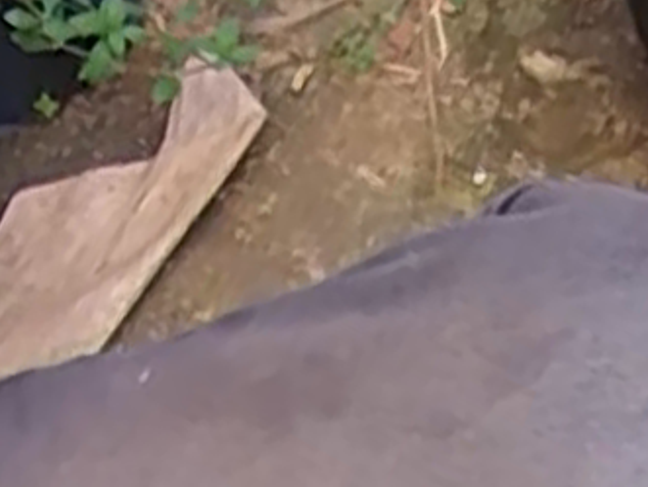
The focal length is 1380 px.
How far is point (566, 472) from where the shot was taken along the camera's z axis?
0.853 feet

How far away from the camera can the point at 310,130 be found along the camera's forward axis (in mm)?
956

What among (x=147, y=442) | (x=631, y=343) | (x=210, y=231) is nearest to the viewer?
(x=631, y=343)

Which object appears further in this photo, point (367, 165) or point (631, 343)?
point (367, 165)

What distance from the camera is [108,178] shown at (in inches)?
36.75

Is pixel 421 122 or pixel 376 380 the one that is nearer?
pixel 376 380

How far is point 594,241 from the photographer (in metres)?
0.280

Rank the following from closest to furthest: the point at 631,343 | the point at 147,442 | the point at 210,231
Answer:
the point at 631,343
the point at 147,442
the point at 210,231

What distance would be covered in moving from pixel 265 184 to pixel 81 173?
0.128m

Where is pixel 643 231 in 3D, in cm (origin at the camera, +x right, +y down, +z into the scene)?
(6.5, -0.2, 28.1)

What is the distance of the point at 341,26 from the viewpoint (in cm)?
101.5

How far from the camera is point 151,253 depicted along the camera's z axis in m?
0.868

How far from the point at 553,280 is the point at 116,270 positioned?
2.015 ft

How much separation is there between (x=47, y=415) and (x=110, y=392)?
0.094ft

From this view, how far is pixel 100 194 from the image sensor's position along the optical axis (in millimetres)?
927

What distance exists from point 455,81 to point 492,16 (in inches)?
2.95

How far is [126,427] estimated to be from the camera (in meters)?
0.334

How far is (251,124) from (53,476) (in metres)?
0.596

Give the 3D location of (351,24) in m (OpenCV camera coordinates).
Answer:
(0.020, -0.162, 1.014)

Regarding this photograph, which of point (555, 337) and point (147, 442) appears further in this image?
point (147, 442)

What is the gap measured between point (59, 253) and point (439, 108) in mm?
277

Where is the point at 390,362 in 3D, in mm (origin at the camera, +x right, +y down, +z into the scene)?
(14, 24, 282)

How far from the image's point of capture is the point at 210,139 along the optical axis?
3.049ft
